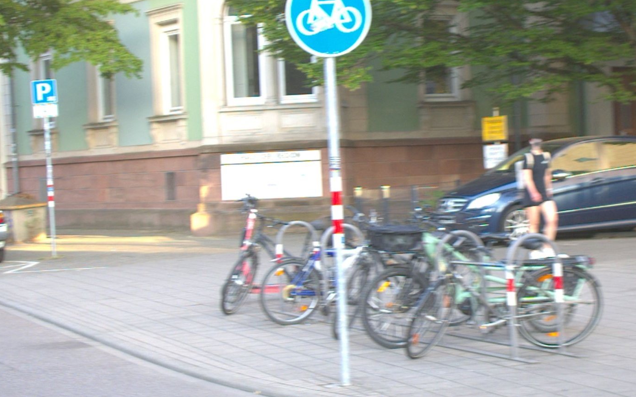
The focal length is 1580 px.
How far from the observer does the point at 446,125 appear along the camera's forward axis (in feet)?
112

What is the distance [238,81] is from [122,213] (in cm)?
689

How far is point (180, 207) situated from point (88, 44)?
4431 millimetres

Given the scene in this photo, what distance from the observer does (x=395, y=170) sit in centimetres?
3338

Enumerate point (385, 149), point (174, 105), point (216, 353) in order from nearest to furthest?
1. point (216, 353)
2. point (385, 149)
3. point (174, 105)

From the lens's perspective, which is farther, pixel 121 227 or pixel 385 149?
pixel 121 227

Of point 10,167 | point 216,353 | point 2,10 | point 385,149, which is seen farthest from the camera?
point 10,167

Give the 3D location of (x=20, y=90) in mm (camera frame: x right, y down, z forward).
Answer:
(-8101, -2924, 42898)

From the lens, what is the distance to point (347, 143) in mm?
31594

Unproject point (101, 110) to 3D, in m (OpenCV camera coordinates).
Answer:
(-5.33, -2.16, 38.90)

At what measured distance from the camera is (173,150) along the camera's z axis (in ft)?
118

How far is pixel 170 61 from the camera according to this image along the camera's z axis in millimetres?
35816

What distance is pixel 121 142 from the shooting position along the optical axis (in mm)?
38081

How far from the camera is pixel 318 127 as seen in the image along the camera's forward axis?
3185 centimetres

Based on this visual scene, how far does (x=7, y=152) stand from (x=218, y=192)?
17.7 meters

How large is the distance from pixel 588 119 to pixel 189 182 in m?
8.99

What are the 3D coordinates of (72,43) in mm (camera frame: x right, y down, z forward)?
(-5284, -3322, 33948)

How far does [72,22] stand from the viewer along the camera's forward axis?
34.2m

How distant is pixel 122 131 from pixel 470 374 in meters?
27.0

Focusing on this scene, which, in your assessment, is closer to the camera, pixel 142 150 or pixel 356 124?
pixel 356 124

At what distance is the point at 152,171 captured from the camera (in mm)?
36601

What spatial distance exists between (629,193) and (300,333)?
1029 cm

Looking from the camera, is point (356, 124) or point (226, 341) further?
point (356, 124)
